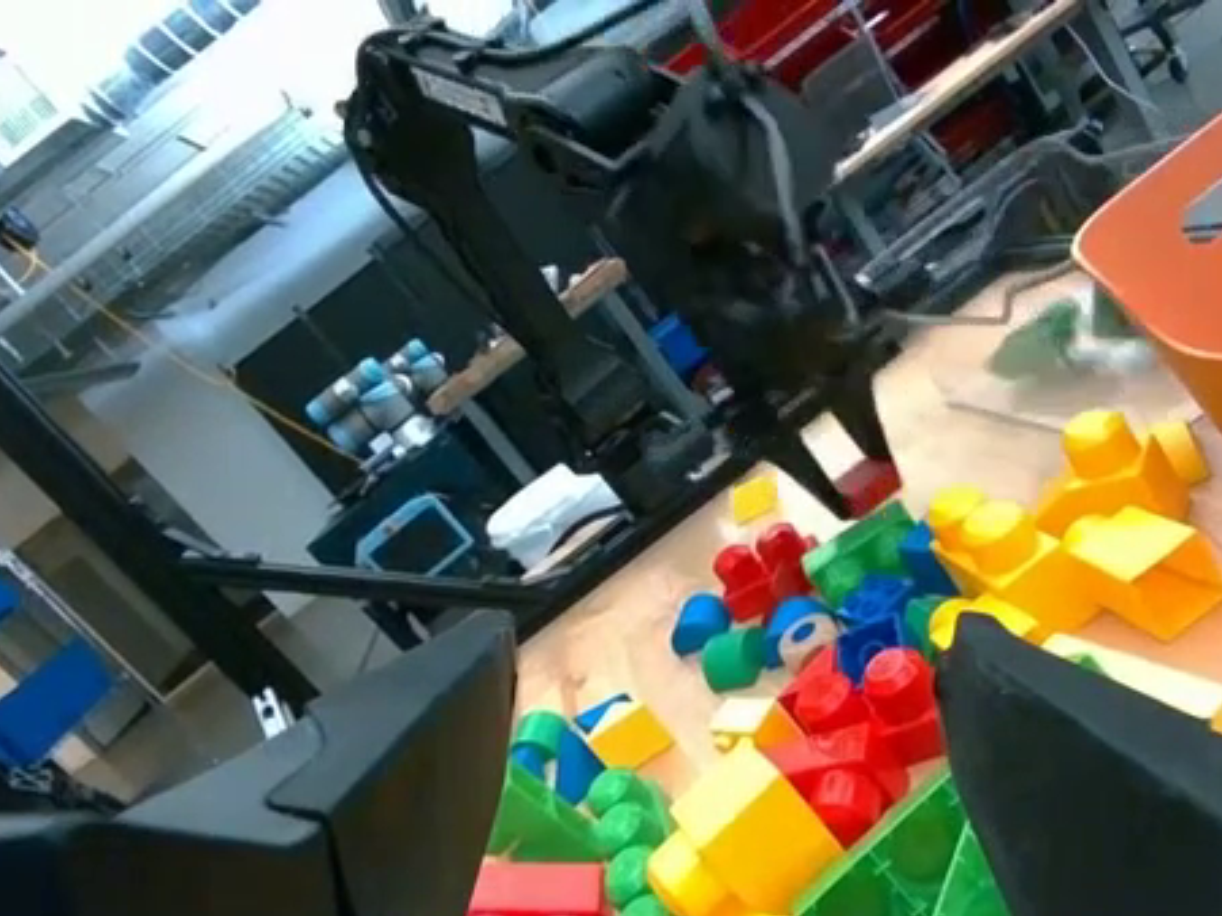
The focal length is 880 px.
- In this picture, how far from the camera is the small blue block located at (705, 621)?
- Approx. 54.5 cm
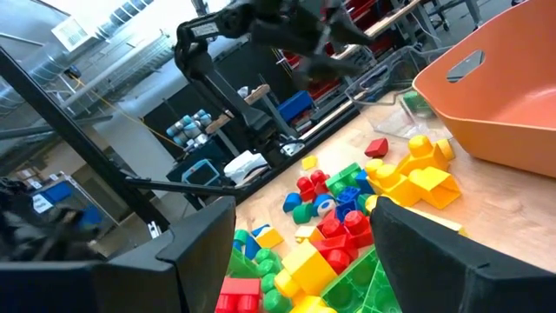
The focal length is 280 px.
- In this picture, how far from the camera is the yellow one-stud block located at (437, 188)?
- Approx. 32.2 cm
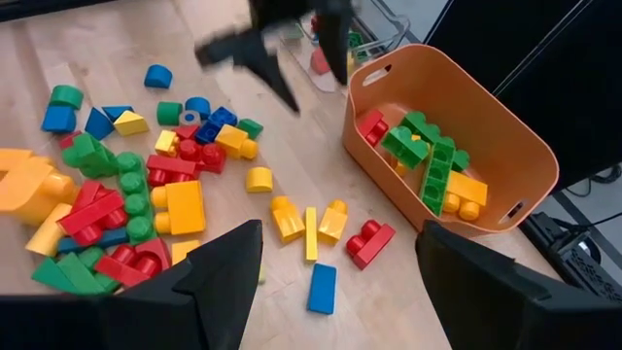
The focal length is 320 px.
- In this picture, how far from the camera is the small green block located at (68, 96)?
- Approx. 45.0 cm
